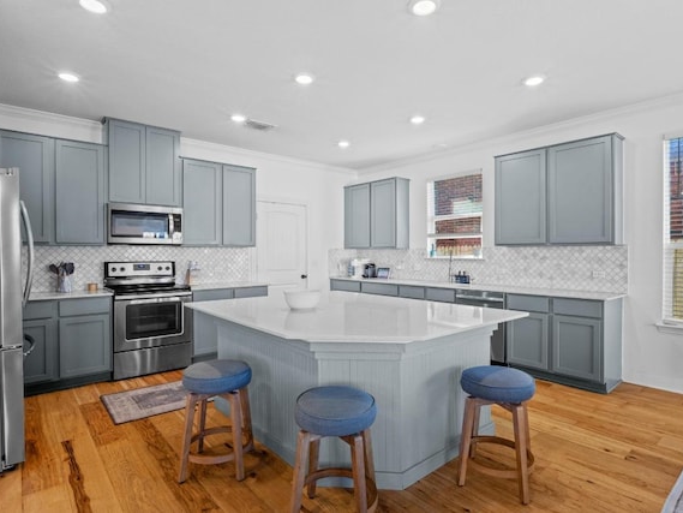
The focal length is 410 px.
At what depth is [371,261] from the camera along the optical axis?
6.88m

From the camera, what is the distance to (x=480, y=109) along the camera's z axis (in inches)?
160

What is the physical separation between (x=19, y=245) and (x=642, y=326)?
5158 millimetres

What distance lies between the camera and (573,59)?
297 cm

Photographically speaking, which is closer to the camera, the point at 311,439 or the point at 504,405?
the point at 311,439

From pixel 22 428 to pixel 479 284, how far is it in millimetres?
4654

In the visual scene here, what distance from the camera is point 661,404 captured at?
346 centimetres

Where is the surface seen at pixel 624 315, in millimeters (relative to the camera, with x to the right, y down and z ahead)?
(2839, 589, 4047)

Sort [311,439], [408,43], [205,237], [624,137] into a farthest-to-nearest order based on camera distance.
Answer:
[205,237] → [624,137] → [408,43] → [311,439]

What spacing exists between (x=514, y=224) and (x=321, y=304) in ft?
8.76

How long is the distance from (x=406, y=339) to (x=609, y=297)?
2876 millimetres

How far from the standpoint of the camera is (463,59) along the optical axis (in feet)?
9.83

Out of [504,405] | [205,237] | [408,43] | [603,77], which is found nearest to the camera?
[504,405]

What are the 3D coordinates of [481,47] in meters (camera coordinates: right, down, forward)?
(0.97, -1.45, 2.82)

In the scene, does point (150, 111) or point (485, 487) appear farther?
point (150, 111)

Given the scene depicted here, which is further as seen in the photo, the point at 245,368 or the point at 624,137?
the point at 624,137

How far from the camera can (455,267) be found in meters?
5.61

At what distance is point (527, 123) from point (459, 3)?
2538 mm

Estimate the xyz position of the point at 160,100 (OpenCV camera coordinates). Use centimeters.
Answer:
(-168, -145, 383)

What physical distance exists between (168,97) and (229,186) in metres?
1.59

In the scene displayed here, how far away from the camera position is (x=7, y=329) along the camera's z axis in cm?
245

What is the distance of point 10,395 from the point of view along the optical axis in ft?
8.13

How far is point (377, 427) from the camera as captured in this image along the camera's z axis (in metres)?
2.28
